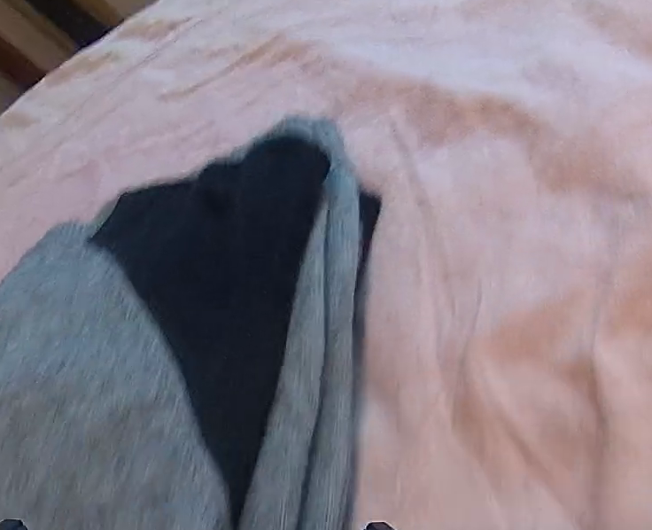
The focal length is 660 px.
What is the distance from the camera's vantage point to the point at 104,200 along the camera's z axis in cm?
39.5

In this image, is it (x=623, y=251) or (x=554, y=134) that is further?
(x=554, y=134)

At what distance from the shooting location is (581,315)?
170 mm

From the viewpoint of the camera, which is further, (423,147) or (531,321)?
(423,147)

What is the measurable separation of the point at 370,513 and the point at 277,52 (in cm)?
28.8

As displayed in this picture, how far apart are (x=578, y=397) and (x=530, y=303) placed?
34 mm

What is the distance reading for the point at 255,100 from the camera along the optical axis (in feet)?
1.179

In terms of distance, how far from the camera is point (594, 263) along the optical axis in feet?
0.580

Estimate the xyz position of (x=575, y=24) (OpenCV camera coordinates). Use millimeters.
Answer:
(104, -100, 245)

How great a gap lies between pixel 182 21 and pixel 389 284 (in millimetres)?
400

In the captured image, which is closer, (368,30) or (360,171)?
(360,171)

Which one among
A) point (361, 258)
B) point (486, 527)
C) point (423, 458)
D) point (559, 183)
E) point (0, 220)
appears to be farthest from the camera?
point (0, 220)

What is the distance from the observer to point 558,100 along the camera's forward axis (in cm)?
22.5

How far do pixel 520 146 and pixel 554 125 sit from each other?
0.049ft

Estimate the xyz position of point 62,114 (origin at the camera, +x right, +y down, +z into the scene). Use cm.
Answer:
(-24.1, -15.0, 58.1)

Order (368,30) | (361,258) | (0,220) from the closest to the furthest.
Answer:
1. (361,258)
2. (368,30)
3. (0,220)

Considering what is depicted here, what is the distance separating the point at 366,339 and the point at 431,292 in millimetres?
26

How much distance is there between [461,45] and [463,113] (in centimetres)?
4.9

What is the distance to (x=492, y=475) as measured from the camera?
15.7 centimetres

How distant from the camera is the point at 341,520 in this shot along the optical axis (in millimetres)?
163

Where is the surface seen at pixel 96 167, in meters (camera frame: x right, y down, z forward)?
(-0.158, -0.072, 0.441)

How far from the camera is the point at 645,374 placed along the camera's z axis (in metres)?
0.149

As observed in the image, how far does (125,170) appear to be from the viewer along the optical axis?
405 mm
